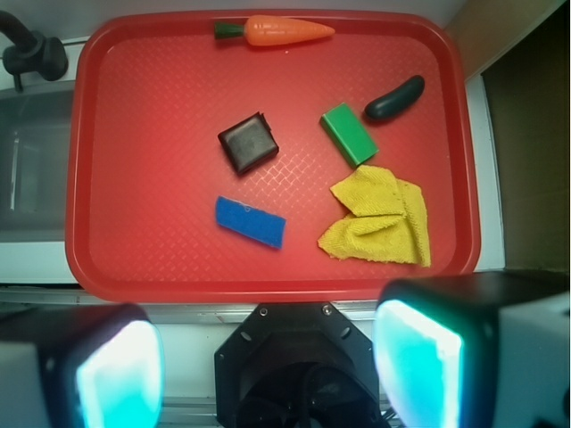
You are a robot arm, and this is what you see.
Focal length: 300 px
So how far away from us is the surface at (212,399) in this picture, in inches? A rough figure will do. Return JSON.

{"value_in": 11}

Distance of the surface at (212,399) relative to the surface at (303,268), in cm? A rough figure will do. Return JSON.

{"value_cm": 16}

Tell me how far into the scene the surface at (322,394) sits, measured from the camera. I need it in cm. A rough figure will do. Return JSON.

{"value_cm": 20}

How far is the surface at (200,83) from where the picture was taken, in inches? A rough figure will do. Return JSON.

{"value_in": 12}

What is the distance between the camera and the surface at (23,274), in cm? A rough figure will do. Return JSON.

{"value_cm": 29}

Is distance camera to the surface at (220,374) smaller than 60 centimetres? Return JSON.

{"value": true}

